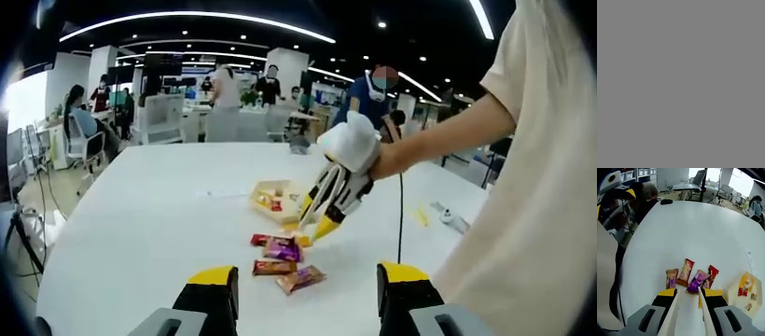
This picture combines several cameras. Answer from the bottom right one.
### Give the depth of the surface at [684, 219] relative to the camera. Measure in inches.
~14.3in

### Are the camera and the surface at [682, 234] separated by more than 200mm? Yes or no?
yes

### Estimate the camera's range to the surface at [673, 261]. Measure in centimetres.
~24.3cm

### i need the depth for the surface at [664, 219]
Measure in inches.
~14.4in

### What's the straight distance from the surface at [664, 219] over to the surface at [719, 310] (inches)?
~16.3in

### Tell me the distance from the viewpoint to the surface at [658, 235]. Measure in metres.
~0.305m

